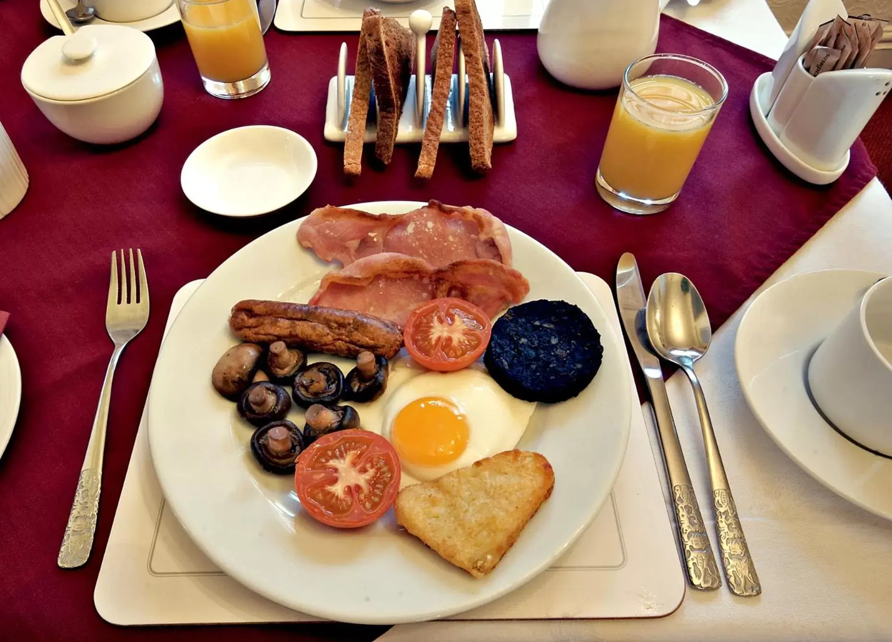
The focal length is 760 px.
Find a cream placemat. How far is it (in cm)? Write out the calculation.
Position in the image: (567, 587)
Edges: (103, 561), (673, 543)
Span in the image = sqrt((673 - 103)**2 + (561 - 543)**2) = 570 px
Real span ~ 28.2 cm
Distance = focal length * real span / span in the image = 760 * 28.2 / 570 = 37.6 cm
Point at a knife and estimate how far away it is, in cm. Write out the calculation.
Position in the image: (667, 434)
Edges: (622, 257), (707, 589)
Span in the image = sqrt((707 - 622)**2 + (589 - 257)**2) = 343 px
Real span ~ 18.7 cm
Distance = focal length * real span / span in the image = 760 * 18.7 / 343 = 41.4 cm
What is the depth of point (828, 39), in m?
0.51
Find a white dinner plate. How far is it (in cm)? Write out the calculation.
Position in the image: (376, 551)
Edges: (152, 440), (616, 476)
Span in the image = sqrt((616 - 152)**2 + (476 - 440)**2) = 465 px
Real span ~ 23.7 cm
Distance = focal length * real span / span in the image = 760 * 23.7 / 465 = 38.7 cm
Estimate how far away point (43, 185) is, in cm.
55.8
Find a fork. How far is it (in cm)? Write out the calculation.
Position in the image: (90, 471)
Edges: (71, 567), (138, 251)
Span in the image = sqrt((138 - 71)**2 + (567 - 251)**2) = 323 px
Real span ~ 17.6 cm
Distance = focal length * real span / span in the image = 760 * 17.6 / 323 = 41.4 cm
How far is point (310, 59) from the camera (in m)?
0.66
